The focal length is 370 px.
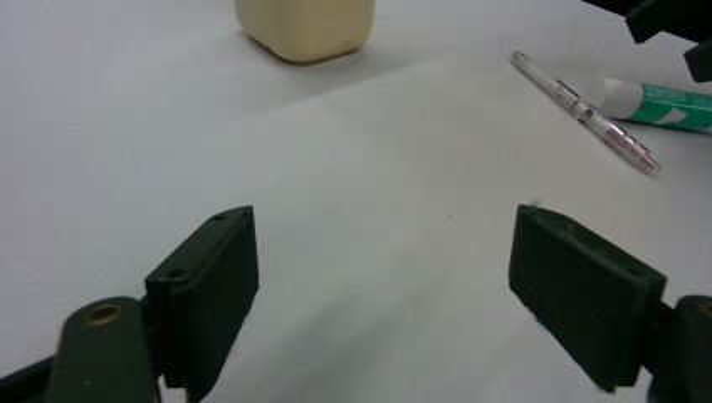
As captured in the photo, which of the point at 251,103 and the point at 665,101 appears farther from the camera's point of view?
the point at 665,101

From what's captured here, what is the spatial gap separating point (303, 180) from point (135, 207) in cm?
7.5

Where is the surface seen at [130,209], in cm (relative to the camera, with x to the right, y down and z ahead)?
(-9.7, 0.3, 15.6)

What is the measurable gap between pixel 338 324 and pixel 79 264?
9.9 cm

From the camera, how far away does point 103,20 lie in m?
0.269

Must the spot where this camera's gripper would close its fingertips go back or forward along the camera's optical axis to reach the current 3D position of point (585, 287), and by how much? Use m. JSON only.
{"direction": "back", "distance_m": 0.041}

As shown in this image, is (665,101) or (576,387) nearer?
(576,387)

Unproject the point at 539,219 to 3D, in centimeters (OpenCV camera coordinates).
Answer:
(4.3, 0.4, 8.6)

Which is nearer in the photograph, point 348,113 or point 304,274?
point 304,274

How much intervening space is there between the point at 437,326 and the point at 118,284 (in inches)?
4.67

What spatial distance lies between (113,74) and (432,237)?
0.706 ft

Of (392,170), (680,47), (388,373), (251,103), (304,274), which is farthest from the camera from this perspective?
(680,47)

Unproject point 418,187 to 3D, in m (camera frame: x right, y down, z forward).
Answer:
(0.033, -0.008, 0.190)

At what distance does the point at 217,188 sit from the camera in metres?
0.170

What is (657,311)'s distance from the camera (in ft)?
0.207

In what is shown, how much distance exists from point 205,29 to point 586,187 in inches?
11.37

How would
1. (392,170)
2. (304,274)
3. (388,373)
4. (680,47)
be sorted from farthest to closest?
(680,47) → (392,170) → (304,274) → (388,373)

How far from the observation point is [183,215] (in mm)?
157

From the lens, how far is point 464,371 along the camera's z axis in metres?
0.127

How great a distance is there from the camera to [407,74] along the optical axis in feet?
0.897

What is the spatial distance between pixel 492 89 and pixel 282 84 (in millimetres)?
156

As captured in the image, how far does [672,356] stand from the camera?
0.058 m

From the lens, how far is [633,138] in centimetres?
23.2

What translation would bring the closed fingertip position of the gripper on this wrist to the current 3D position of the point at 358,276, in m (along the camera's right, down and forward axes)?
(-0.009, 0.023, 0.035)

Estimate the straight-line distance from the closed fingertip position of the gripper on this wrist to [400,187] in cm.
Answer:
7.7

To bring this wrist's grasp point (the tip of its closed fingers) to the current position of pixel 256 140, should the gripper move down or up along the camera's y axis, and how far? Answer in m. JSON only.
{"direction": "up", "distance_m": 0.041}

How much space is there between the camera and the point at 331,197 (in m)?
0.177
